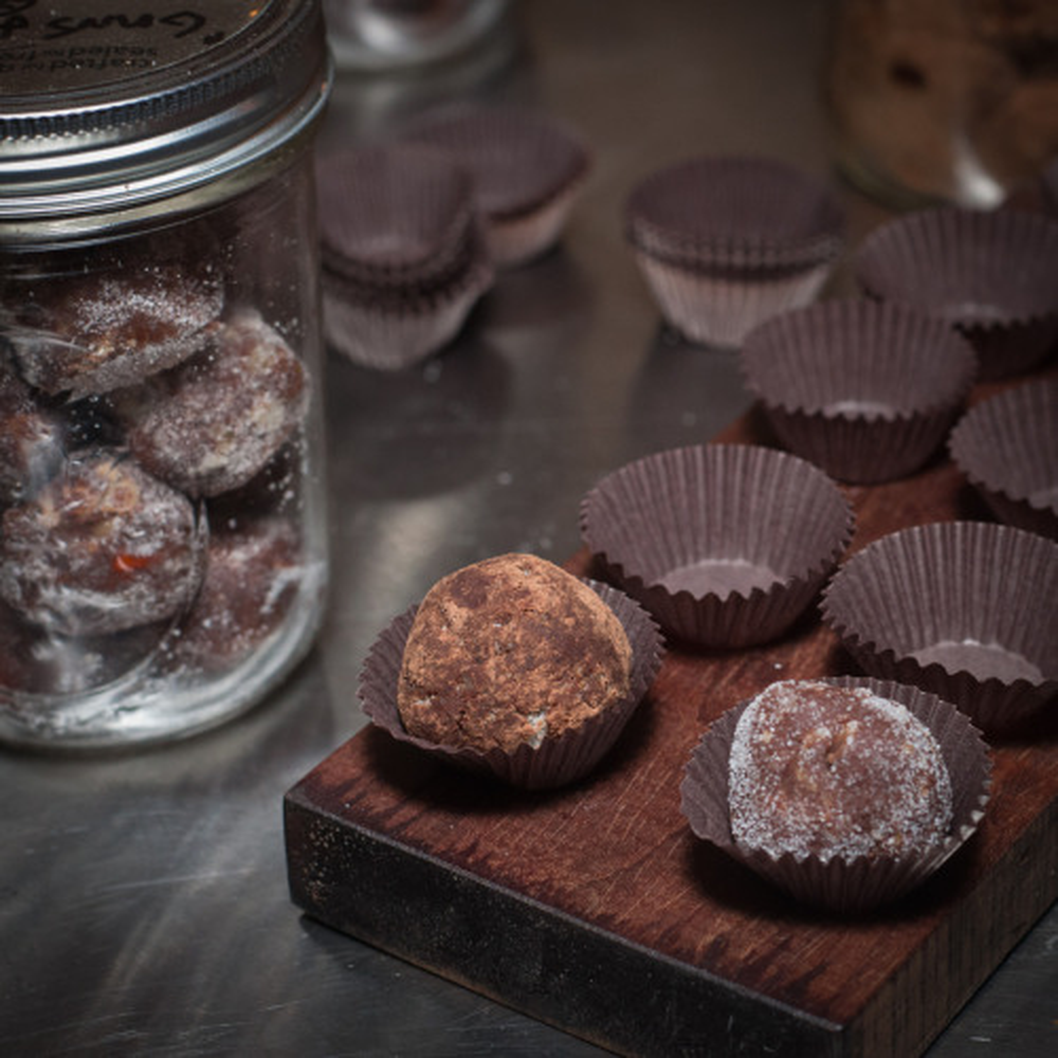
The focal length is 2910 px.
Grasp planning: width of the cocoa dusted truffle near (511, 657), in centimetres? -> 3 centimetres
Give your best guess for how wide the powdered sugar truffle near (836, 775) is. (Unit: centimetres) -> 3 centimetres
What's the minimum gripper opening that fits around the stack of paper liners near (396, 254), in centimetres? -> 4 centimetres
For the log: distance between the cocoa dusted truffle near (511, 657) and the powdered sugar truffle near (836, 775), in centimetres? -> 5 centimetres
Would you mind estimating how wide the truffle in paper liner near (836, 870) is, in centimetres? -> 4 centimetres
